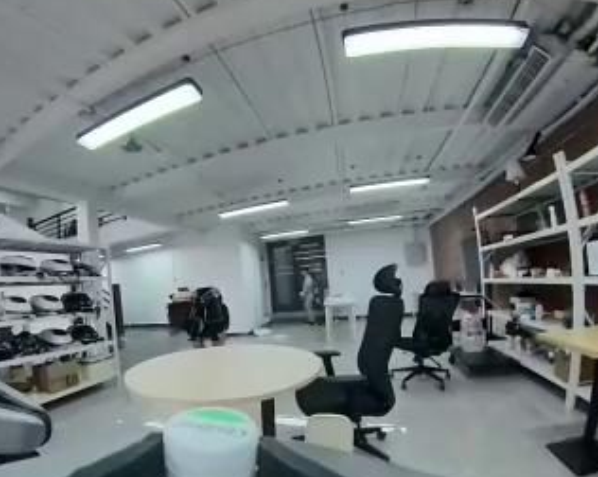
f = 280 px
3D dist pixel (x=434, y=209) to pixel (x=275, y=72):
4.40 m
camera depth of pixel (x=216, y=195):
4.79 m
pixel (x=218, y=76) distance to camera:
2.21 m
depth of pixel (x=301, y=106):
2.88 m
further back: pixel (x=434, y=209) or pixel (x=275, y=72):
pixel (x=434, y=209)
pixel (x=161, y=186) camera depth:
3.65 m
pixel (x=426, y=197) camera depth:
5.70 m
